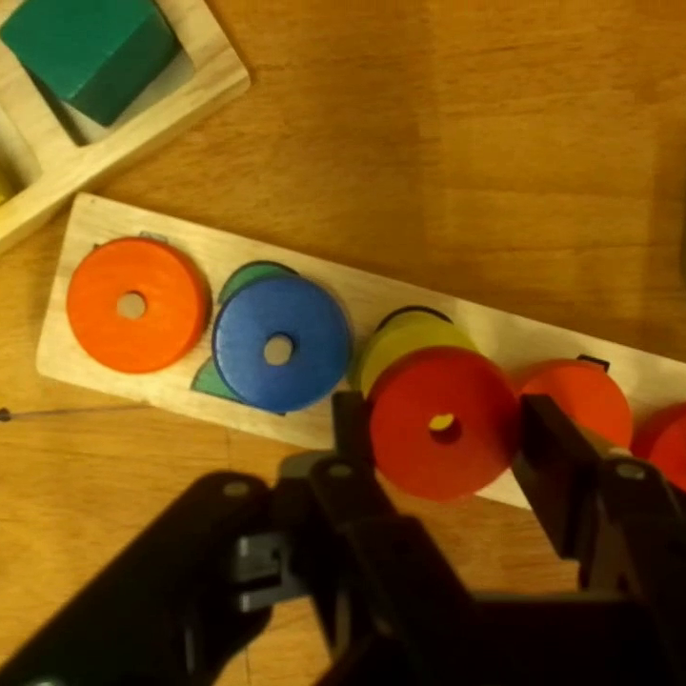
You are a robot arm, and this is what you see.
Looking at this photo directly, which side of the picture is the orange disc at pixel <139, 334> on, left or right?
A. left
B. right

A. left

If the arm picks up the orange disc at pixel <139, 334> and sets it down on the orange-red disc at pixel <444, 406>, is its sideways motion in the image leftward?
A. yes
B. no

B. no

